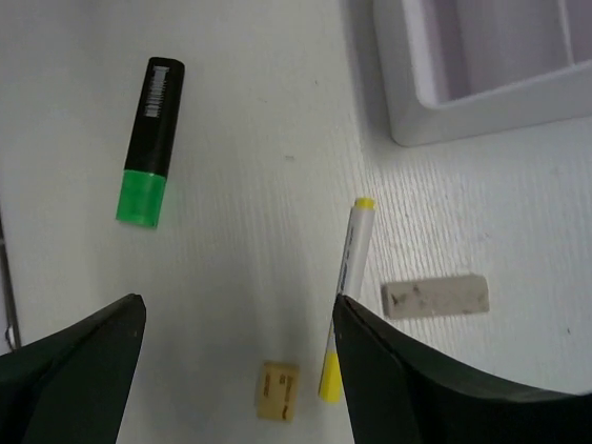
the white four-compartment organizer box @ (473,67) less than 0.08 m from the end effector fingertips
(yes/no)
no
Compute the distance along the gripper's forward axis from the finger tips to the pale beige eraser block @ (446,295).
0.049 m
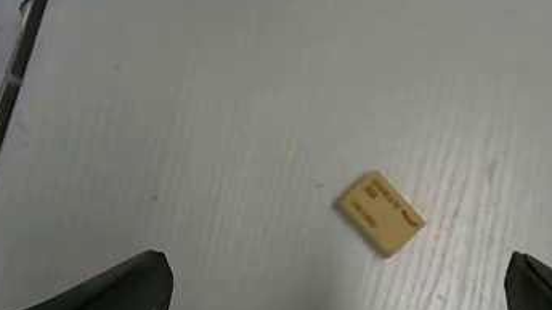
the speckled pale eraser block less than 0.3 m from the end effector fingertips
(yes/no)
yes
